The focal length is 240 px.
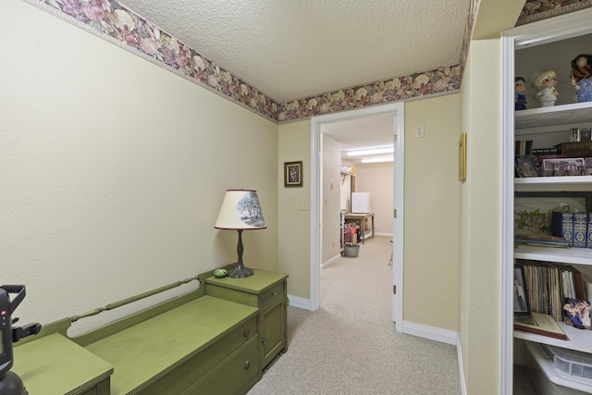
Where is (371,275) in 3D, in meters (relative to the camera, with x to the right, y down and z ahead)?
(1.19, 1.23, 3.80)

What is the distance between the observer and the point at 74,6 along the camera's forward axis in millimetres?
1204

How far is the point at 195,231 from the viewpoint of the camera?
1818 millimetres

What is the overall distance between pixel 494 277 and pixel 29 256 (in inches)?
87.7

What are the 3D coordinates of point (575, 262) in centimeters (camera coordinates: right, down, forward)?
(133, 31, 115)

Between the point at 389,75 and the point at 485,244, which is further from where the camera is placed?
the point at 389,75

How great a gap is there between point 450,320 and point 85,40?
3.15m

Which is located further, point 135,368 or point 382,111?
point 382,111

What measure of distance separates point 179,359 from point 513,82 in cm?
209

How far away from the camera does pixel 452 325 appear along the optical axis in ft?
6.71

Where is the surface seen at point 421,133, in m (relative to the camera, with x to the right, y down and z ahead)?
(1.12, -0.57, 2.14)

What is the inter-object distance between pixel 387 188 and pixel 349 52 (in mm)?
6140

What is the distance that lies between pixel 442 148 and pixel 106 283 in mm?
2572

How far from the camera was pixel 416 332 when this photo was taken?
2168mm

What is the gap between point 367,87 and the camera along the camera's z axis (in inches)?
93.4

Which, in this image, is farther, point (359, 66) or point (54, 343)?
point (359, 66)

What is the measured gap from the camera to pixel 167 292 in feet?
5.33

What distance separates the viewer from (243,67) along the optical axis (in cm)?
204

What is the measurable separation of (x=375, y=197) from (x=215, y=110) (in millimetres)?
6544

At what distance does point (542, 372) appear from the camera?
1369 mm

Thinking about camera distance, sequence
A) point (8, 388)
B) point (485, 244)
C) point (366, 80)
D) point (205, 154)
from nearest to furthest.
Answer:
1. point (8, 388)
2. point (485, 244)
3. point (205, 154)
4. point (366, 80)

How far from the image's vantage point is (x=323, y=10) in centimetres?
142

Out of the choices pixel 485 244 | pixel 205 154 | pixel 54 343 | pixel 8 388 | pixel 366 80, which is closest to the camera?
pixel 8 388
